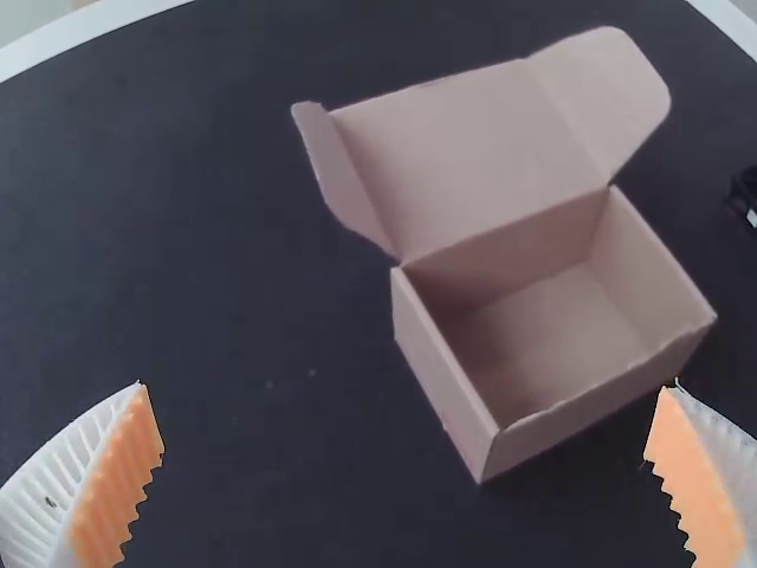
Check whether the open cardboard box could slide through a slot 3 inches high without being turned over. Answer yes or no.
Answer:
No
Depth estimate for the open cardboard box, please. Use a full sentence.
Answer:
From the look of it, the open cardboard box is 19.5 inches from the camera.
